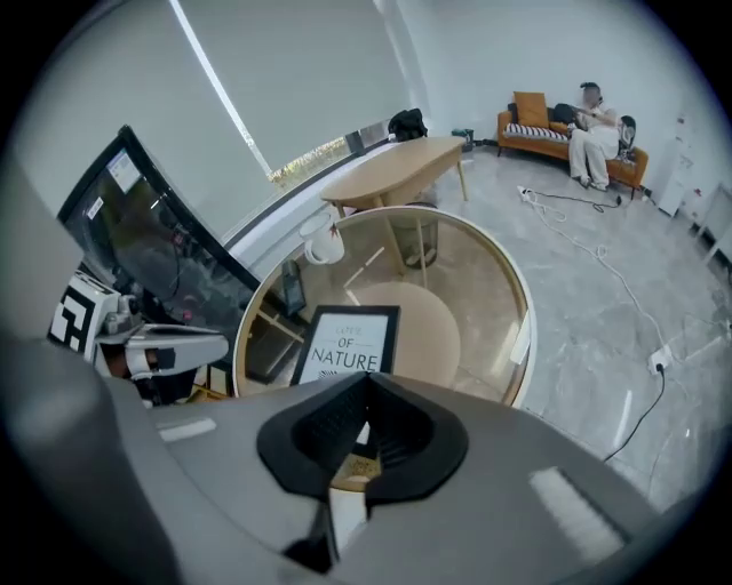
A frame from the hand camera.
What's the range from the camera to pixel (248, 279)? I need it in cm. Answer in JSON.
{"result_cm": 51.8}
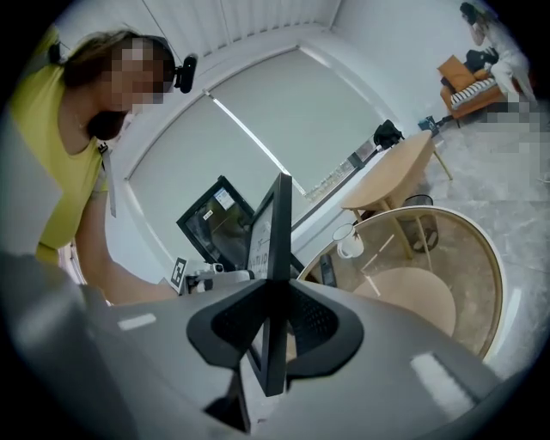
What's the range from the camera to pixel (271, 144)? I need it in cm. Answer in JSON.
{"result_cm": 130.8}
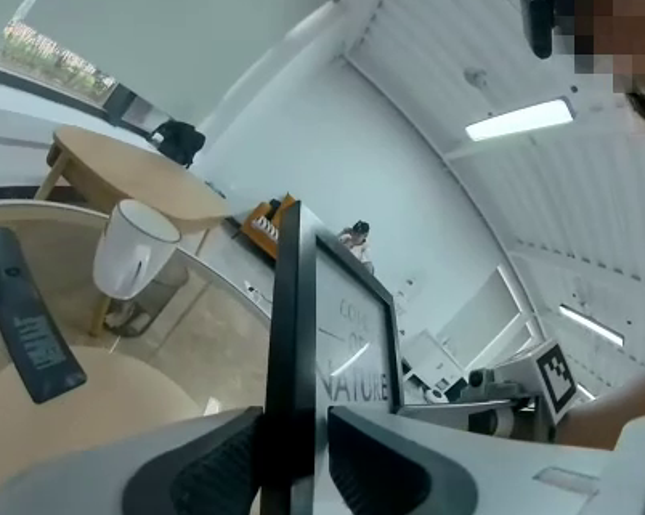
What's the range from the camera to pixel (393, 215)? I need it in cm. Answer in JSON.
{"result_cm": 344.3}
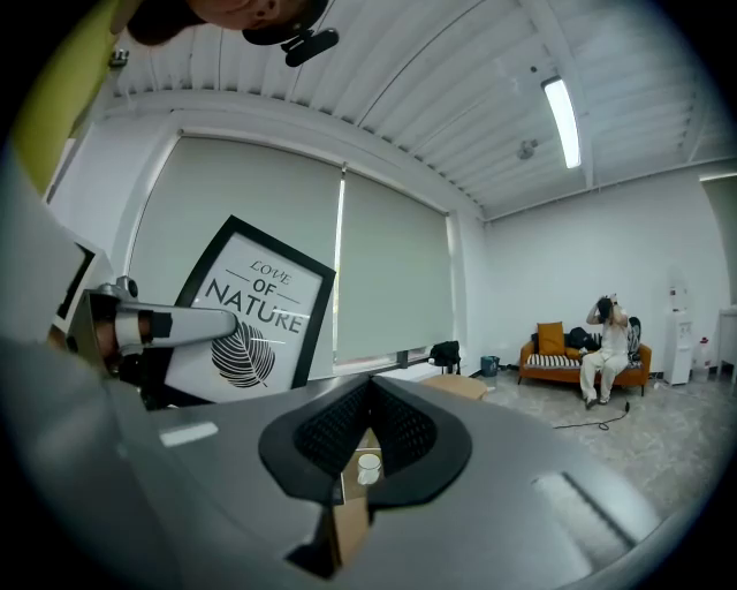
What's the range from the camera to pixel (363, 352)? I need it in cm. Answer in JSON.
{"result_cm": 155.9}
